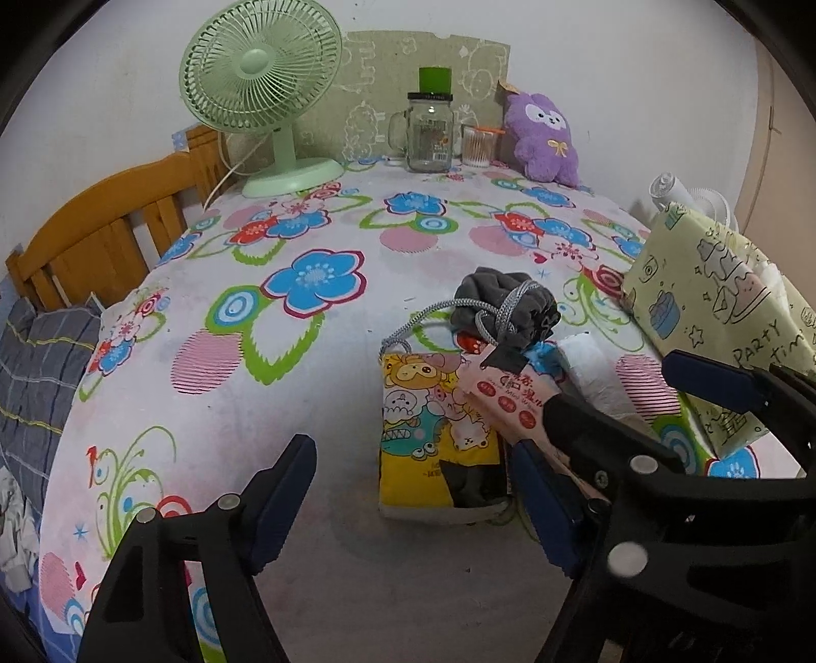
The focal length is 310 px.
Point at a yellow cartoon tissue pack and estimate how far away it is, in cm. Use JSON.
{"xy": [443, 470], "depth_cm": 10.7}
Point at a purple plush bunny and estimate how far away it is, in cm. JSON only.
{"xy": [548, 155], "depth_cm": 43.0}
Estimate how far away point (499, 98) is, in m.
0.46
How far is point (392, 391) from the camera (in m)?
0.13
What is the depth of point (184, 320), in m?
0.20
